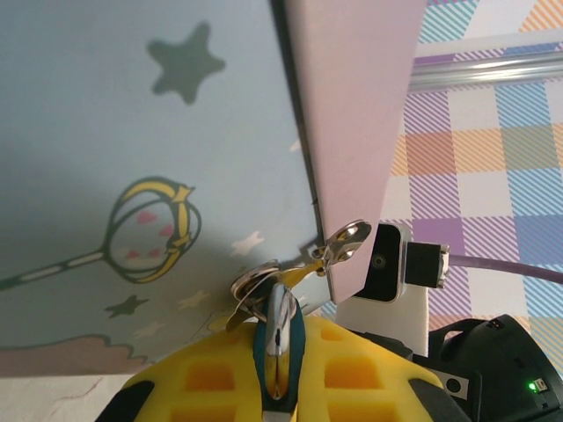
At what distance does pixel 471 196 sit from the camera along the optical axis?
64.6cm

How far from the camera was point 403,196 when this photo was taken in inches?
26.41

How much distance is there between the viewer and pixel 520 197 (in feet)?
2.059

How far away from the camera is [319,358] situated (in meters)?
0.067

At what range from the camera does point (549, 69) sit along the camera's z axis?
0.648 m

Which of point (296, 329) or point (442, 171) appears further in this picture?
point (442, 171)

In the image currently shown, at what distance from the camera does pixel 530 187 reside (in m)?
0.628

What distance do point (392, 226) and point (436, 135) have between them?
0.587 metres

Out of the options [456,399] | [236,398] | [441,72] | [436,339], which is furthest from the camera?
[441,72]

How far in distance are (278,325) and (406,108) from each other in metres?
0.737

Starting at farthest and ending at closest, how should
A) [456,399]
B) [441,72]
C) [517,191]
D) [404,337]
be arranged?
1. [441,72]
2. [517,191]
3. [404,337]
4. [456,399]

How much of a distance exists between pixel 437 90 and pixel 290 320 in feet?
2.511

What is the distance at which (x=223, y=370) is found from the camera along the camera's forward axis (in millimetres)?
68

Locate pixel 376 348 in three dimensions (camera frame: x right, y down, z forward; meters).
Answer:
(0.021, 0.028, 0.072)

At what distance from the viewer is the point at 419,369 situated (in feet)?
0.212

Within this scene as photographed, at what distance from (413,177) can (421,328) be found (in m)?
0.551

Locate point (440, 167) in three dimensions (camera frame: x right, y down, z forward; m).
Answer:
(0.319, -0.087, 0.670)

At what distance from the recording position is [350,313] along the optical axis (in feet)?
0.630

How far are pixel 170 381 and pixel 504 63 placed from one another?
816 mm

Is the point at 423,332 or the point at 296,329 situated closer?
the point at 296,329

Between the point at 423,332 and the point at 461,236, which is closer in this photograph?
the point at 423,332

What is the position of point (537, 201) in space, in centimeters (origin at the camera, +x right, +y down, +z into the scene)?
(47.3, -1.9, 62.0)
